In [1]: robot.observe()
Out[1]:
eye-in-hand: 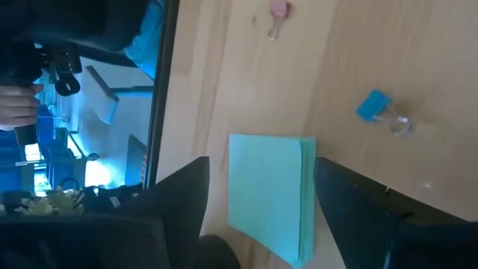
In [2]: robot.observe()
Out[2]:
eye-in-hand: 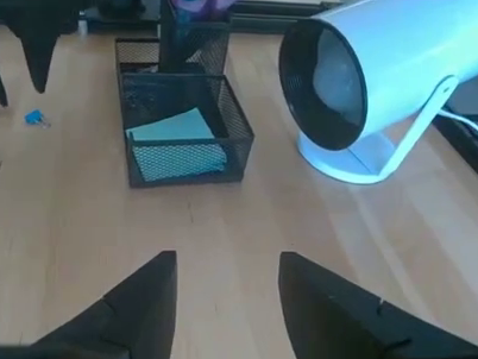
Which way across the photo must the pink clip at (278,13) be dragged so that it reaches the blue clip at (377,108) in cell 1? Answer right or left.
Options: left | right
right

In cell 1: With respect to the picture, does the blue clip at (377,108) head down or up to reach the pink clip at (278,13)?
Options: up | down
up

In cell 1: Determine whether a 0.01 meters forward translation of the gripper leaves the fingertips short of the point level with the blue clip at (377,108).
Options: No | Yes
Yes

